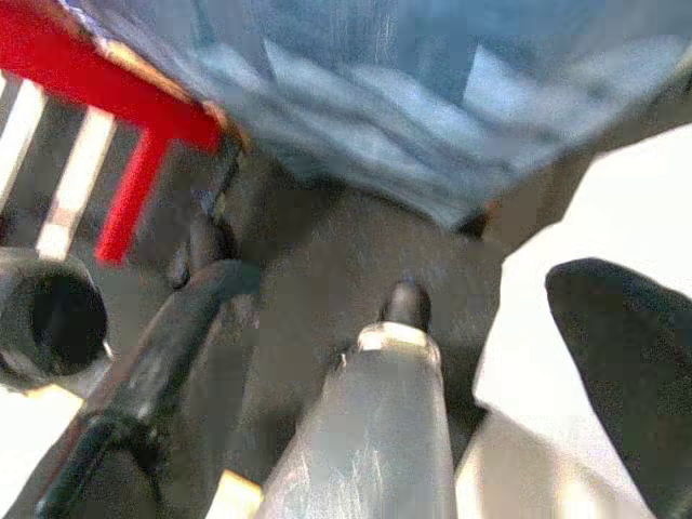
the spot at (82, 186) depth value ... 0.74 m
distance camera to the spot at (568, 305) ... 0.09 m
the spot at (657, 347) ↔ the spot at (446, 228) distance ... 0.54 m
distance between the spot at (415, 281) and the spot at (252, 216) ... 0.27 m
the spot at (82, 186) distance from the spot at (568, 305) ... 0.83 m
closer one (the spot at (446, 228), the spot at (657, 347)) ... the spot at (657, 347)
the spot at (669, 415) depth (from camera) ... 0.07 m
